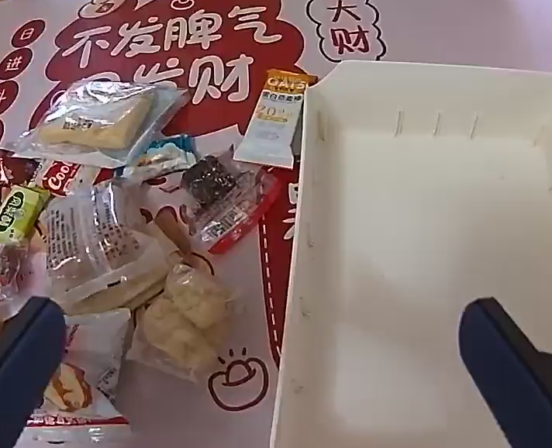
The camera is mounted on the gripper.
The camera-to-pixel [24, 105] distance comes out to 49.8cm.
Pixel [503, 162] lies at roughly 40.8cm from the camera.
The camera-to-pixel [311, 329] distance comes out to 34.5cm.
